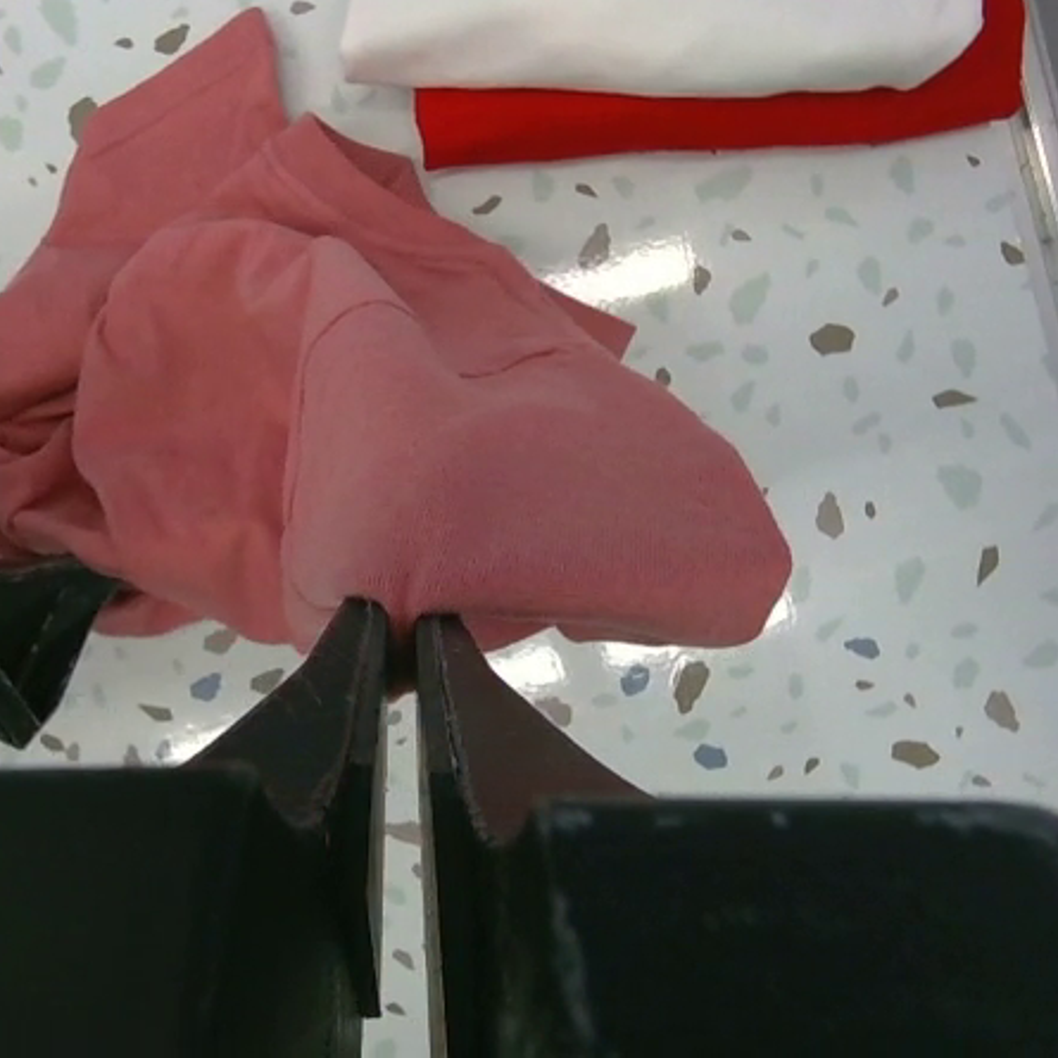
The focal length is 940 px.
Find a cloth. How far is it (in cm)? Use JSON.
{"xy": [638, 5], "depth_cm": 36.1}
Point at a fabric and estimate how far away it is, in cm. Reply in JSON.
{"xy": [474, 129], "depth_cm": 40.4}
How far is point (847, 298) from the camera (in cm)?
41.9
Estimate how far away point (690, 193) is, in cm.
42.3
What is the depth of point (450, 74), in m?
0.392
